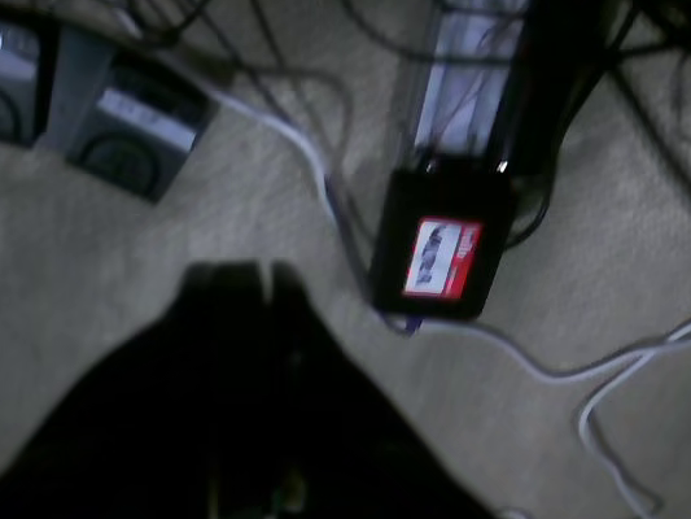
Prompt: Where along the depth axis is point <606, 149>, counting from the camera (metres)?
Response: 0.659 metres

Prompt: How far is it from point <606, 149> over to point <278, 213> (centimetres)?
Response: 28.7 centimetres

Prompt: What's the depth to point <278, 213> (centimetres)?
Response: 63.6 centimetres

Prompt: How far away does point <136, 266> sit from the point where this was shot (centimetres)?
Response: 65.0 centimetres

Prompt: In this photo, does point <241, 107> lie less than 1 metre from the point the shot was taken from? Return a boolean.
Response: true

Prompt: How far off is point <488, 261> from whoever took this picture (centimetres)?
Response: 59.6 centimetres

